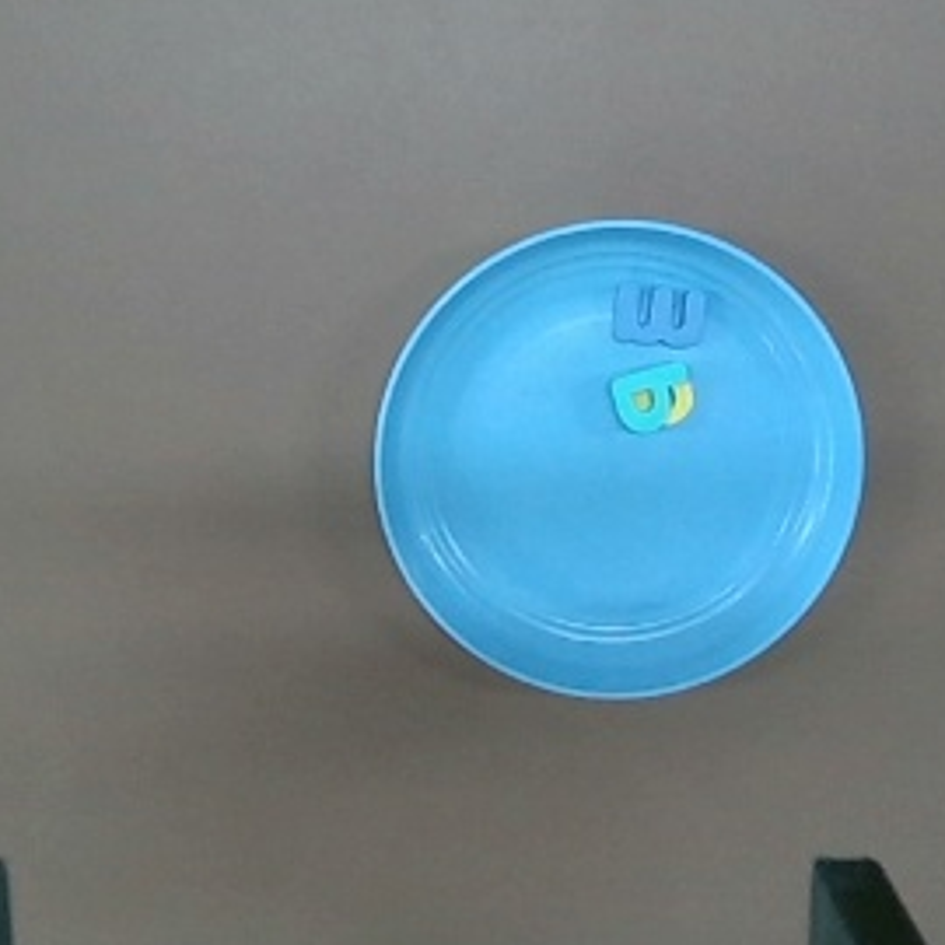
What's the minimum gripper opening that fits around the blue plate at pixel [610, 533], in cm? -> about 19.7 cm
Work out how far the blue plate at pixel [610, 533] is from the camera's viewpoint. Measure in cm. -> about 57.2 cm
